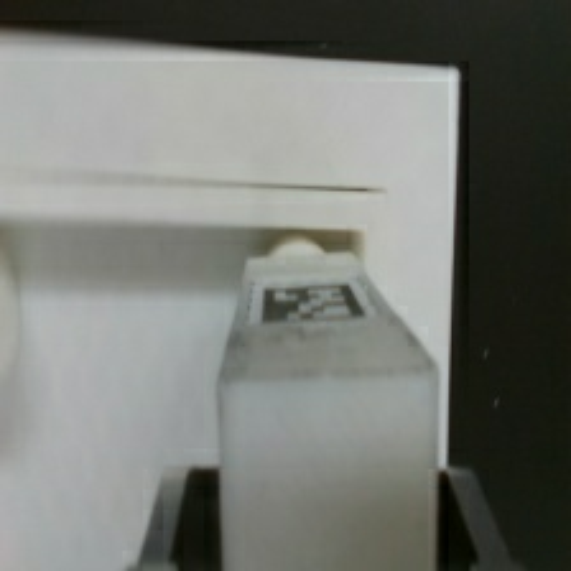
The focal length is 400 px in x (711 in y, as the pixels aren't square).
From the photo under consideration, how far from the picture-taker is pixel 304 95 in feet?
0.39

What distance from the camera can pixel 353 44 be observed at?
143mm

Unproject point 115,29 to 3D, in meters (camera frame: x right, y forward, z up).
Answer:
(-0.060, 0.139, 0.049)

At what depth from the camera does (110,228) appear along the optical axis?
145 mm

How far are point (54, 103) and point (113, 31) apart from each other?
3.2 cm

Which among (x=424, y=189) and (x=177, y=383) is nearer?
(x=424, y=189)

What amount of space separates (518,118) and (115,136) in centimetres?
13.8

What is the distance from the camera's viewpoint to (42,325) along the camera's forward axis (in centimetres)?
14.7

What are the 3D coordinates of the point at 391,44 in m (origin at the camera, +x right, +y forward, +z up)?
(0.036, 0.144, 0.047)

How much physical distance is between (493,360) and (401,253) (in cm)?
6.0

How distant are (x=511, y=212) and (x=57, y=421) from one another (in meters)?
0.17

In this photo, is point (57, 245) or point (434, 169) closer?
point (434, 169)

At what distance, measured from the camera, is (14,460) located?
0.15 metres

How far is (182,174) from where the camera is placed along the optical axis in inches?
4.65

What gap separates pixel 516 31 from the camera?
14.5 cm

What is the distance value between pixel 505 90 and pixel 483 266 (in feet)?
0.12

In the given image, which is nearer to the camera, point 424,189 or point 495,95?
point 424,189

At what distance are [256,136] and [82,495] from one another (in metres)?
0.10

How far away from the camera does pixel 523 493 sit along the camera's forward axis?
0.16 metres

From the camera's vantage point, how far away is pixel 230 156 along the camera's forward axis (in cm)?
11.8

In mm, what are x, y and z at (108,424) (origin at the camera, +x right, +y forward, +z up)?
(-68, 151, -30)
